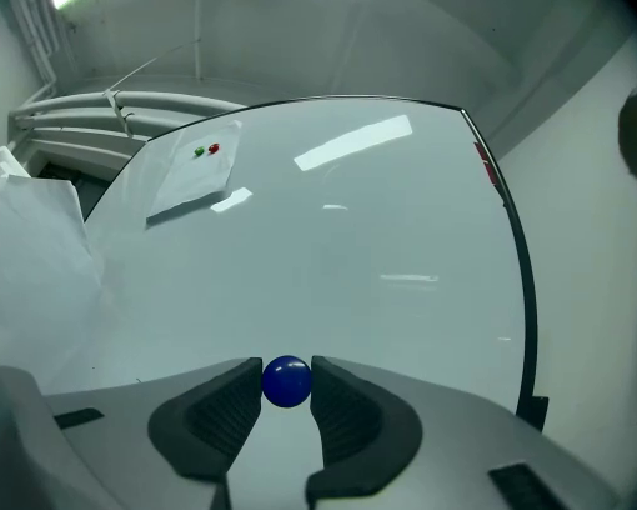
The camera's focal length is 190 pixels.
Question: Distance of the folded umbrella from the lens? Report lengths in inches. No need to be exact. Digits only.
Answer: Not found

Question: The small blue magnet vs the point at column 285, row 131: is the first one farther from the camera?
Answer: No

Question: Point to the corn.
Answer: Not in frame

